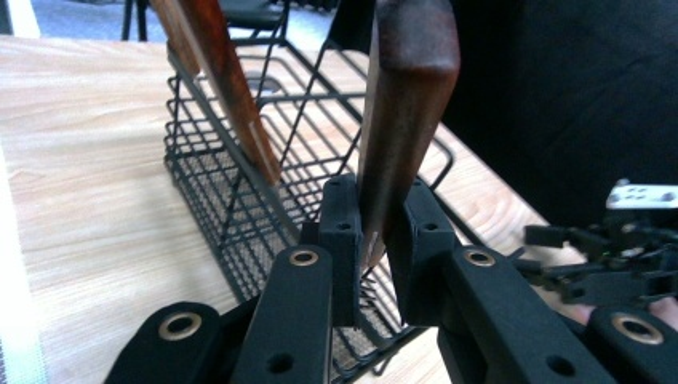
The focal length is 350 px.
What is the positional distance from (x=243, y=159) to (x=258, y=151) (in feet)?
0.04

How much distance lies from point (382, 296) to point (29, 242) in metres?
0.24

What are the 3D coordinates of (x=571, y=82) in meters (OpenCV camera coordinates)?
(0.712, -0.337, 1.055)

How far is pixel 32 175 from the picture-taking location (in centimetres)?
24.3

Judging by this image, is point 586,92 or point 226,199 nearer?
point 226,199

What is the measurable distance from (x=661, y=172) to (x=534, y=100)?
395 millimetres

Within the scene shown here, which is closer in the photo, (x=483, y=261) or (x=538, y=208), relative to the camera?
(x=483, y=261)

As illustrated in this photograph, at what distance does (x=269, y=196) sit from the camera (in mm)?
144

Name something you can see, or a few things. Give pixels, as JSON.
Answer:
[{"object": "black wire basket", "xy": [232, 192]}]

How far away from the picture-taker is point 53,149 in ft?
0.86

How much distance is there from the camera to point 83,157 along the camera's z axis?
0.27m

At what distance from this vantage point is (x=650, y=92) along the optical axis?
93.5 centimetres

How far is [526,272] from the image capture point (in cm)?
31.8

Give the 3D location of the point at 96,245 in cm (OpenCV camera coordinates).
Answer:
(-15.9, 3.5, 22.6)

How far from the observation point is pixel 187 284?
231mm

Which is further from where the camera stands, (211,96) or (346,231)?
(211,96)

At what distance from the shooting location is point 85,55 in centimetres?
34.7

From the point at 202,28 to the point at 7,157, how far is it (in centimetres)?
24.7
